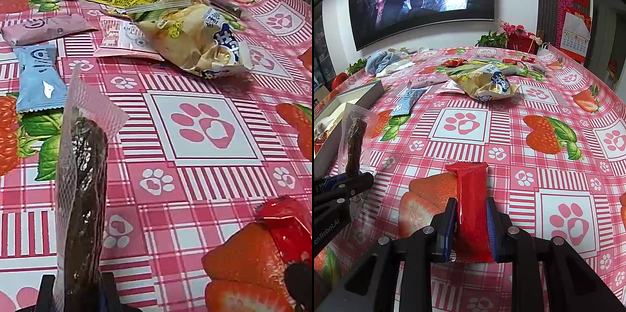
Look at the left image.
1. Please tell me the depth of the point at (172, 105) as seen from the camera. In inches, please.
8.6
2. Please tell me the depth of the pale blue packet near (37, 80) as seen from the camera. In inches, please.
7.4
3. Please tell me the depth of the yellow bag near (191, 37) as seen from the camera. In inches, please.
9.2
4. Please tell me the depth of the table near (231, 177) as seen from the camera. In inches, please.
7.3
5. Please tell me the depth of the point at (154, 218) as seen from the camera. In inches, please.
6.0
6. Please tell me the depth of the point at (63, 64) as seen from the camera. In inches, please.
9.1
